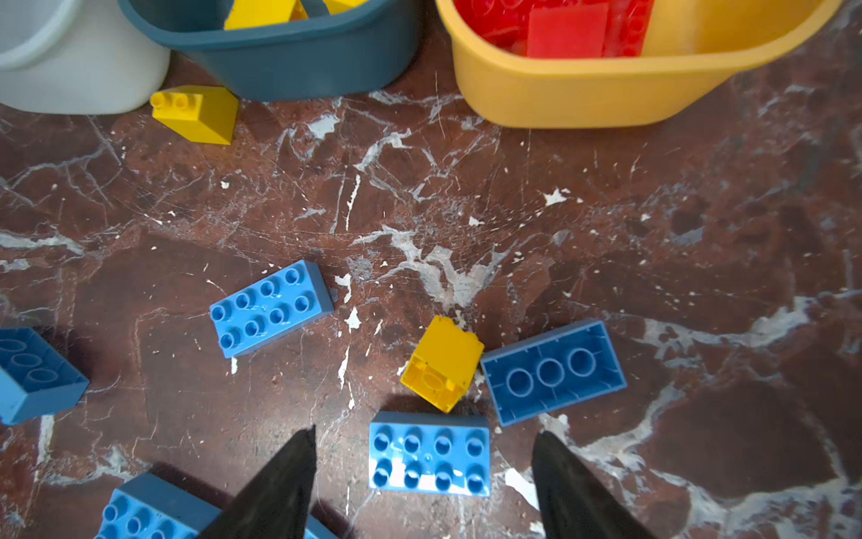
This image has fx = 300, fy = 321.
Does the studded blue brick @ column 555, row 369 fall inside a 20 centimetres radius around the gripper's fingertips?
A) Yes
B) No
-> A
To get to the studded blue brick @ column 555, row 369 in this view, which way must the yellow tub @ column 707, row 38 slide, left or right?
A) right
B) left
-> B
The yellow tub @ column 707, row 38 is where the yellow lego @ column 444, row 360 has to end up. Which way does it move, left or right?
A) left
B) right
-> B
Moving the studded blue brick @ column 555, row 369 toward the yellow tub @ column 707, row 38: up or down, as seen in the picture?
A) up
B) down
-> A
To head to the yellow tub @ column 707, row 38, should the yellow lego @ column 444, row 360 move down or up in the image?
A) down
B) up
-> B
